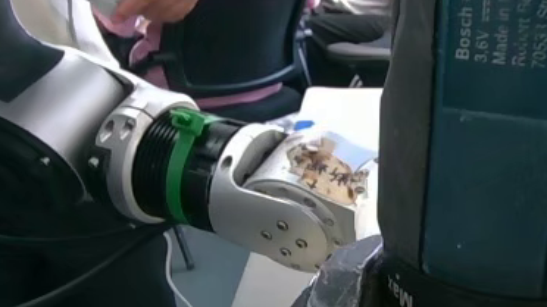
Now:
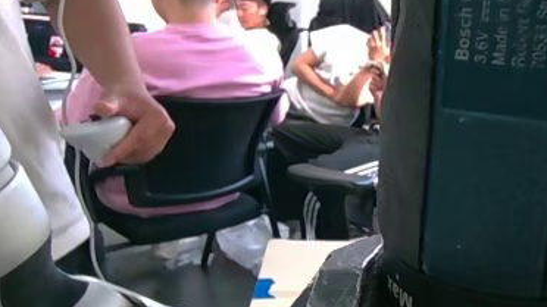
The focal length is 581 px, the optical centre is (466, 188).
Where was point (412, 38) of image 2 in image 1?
on the gripper
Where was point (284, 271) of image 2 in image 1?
[324, 115]
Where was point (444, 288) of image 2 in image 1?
on the gripper
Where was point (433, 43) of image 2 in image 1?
on the gripper
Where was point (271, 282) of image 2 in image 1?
[310, 124]
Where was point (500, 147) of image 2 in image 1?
moved
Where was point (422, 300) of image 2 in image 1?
on the gripper
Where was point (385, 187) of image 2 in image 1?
on the gripper
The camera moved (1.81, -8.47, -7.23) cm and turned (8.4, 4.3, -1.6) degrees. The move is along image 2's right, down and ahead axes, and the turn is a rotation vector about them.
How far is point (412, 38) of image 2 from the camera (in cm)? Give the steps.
In image 1: it moves with the camera, so can't triangulate
Depth ≈ 6.3 cm
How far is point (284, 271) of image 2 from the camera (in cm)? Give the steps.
In image 1: (324, 115)
Lens distortion: small
Without the rotation = (324, 115) rotated by (-8.4, -4.3, 1.6) degrees = (279, 195)
Parallax in y = 195 − 271 = -76 px
Pixels from centre = 195 − 188 = 7 px
Depth = (focal length × move down − pixels from centre × move ahead) / parallax = (581 × (-8.47) − 7 × (-7.23)) / (-76) = (-4921.07 − (-50.61)) / (-76) = -4870.46 / (-76) = 64.1 cm
